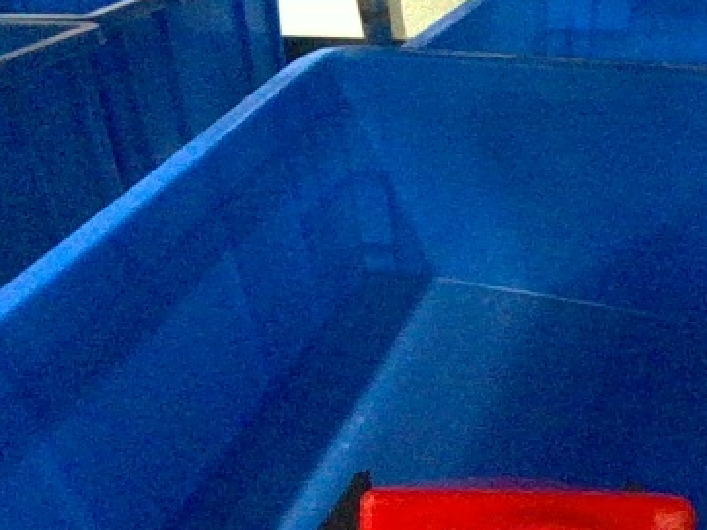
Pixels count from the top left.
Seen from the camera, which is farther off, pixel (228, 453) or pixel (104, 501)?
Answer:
Pixel (228, 453).
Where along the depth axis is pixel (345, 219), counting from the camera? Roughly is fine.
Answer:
0.53 m.
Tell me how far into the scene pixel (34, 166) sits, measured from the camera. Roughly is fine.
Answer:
0.64 m.
